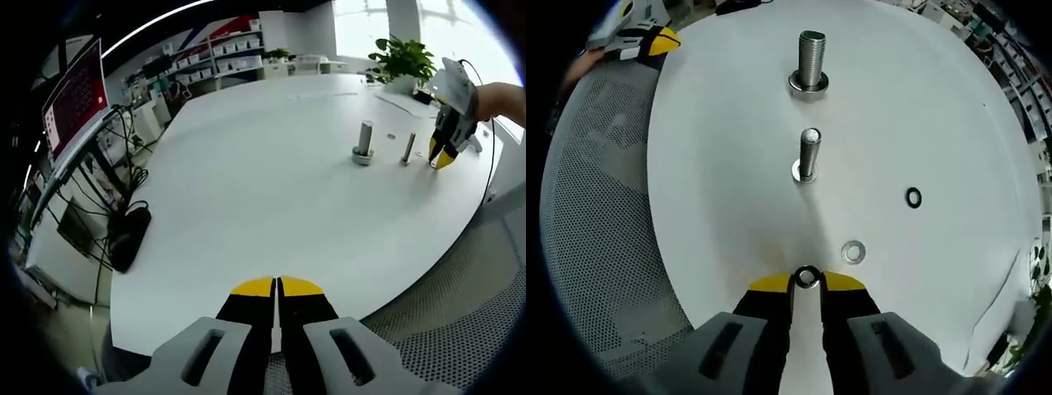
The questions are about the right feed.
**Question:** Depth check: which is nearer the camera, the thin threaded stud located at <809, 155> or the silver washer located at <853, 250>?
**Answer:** the thin threaded stud

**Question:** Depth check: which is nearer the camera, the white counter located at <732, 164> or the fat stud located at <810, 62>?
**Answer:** the fat stud

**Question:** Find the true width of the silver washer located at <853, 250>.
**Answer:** 1.9cm

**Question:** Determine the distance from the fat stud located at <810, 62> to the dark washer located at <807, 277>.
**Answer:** 16.6cm

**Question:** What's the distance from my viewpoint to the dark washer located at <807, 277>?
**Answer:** 12.3cm

